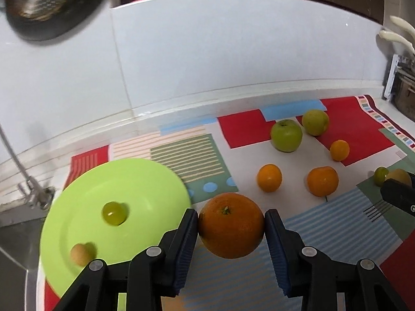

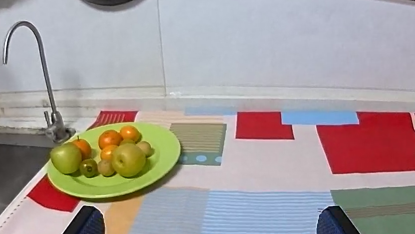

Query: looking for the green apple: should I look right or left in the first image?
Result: Right
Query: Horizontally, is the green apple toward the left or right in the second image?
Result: Left
